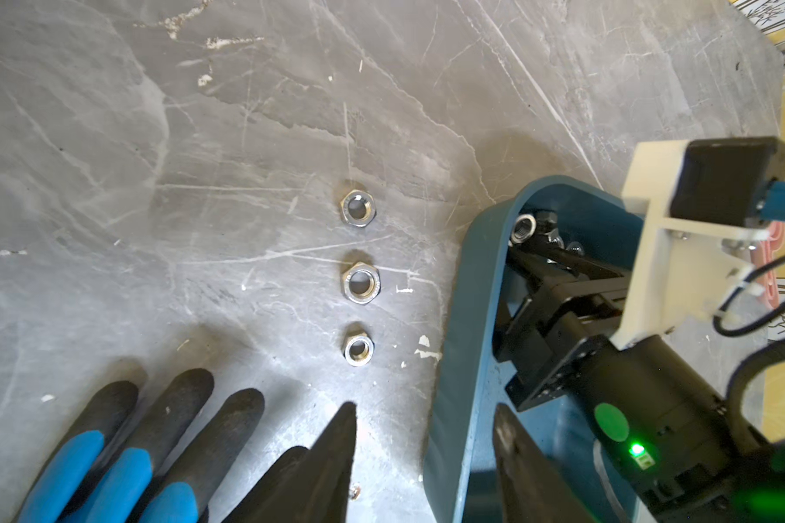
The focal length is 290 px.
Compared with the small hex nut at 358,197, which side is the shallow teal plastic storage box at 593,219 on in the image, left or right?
Right.
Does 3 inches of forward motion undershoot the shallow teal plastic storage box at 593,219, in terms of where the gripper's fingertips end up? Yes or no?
Yes.
